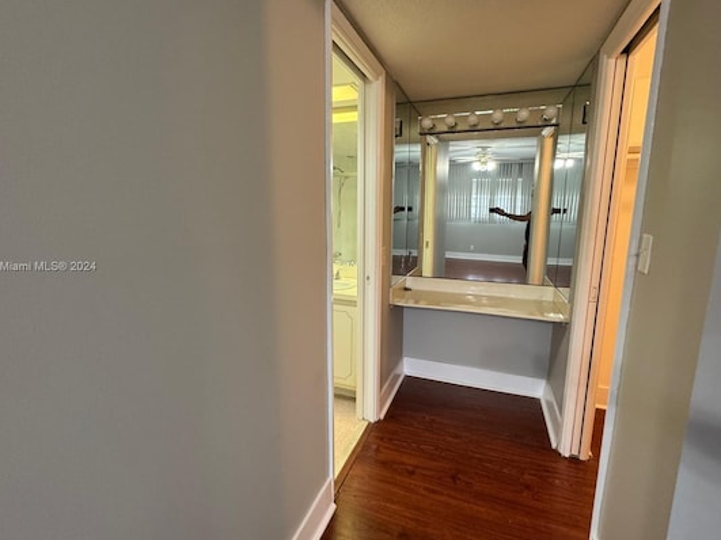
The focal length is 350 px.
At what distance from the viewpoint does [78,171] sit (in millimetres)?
593

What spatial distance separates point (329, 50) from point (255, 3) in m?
0.48

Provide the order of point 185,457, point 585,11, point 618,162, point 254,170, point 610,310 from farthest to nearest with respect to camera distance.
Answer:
point 610,310, point 618,162, point 585,11, point 254,170, point 185,457

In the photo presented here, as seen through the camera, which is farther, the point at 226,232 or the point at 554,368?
the point at 554,368

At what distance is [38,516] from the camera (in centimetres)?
58

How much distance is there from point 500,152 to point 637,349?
1.95 metres

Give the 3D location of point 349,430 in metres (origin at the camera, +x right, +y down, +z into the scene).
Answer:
(-0.07, 1.06, 2.34)

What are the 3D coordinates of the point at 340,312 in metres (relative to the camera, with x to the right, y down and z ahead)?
(-0.15, 0.31, 2.59)

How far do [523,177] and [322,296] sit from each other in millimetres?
2033

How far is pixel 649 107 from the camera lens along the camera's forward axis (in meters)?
1.21

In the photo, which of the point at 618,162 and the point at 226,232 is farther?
the point at 618,162

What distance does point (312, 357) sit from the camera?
1.51 meters

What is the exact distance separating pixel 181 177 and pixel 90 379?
0.45 metres

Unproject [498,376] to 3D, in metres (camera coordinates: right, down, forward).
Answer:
(1.11, 0.85, 2.84)

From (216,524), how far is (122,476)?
408mm

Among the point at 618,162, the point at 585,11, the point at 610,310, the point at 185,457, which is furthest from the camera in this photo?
the point at 610,310

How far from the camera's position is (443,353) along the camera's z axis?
2.98 meters

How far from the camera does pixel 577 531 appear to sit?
1.63m

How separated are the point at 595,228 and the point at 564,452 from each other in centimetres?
133

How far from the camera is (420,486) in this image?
188cm

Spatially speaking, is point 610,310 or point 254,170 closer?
point 254,170

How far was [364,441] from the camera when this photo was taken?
223 cm

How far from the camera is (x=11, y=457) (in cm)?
54
